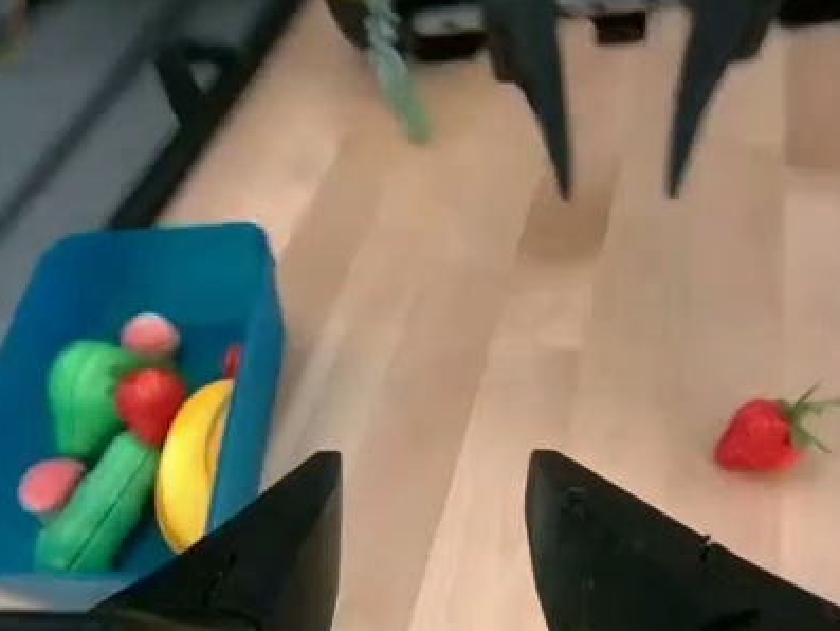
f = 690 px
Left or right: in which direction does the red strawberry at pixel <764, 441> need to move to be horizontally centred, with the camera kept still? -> Left
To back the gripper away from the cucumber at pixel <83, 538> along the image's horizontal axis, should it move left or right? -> Right
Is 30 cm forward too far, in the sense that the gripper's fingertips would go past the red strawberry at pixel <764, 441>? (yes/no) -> Yes
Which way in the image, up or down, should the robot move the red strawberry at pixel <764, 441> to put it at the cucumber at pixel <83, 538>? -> Down
